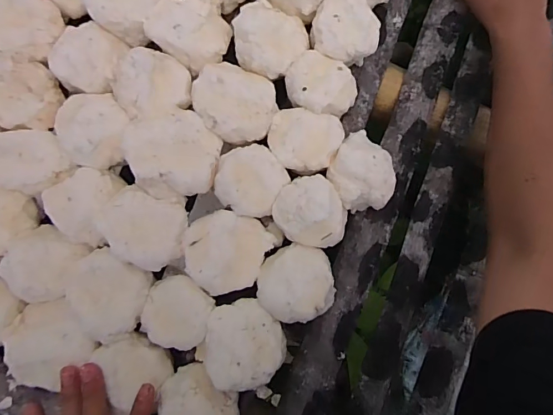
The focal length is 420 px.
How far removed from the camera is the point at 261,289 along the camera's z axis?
0.398m

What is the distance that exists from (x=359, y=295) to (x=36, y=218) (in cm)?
32.8

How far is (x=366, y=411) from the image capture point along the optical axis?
41.5 centimetres

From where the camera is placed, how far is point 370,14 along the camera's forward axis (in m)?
0.429

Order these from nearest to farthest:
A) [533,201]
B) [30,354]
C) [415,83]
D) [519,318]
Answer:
1. [519,318]
2. [533,201]
3. [30,354]
4. [415,83]

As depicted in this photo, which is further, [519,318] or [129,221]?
[129,221]

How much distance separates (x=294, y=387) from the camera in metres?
0.421

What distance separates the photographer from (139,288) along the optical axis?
38.1 centimetres

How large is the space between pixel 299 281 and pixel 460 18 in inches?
14.45

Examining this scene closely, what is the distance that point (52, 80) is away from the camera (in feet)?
1.363

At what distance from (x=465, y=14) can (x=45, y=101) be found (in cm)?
46.4

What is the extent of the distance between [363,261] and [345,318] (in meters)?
0.062

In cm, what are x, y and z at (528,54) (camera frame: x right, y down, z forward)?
(24.4, -14.8, 38.9)

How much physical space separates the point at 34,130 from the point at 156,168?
12.3cm

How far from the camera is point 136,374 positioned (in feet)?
1.205

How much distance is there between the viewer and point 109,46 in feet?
1.385

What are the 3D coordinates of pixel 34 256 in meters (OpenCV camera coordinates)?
(-0.209, 0.043, 0.381)

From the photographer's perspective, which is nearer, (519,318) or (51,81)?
(519,318)

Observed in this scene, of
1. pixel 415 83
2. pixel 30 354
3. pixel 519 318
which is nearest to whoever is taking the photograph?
pixel 519 318

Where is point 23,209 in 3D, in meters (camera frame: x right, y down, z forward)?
(-0.237, 0.002, 0.412)

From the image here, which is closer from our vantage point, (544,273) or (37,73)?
(544,273)

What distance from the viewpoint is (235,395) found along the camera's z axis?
0.381m

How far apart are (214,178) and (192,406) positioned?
0.654 feet
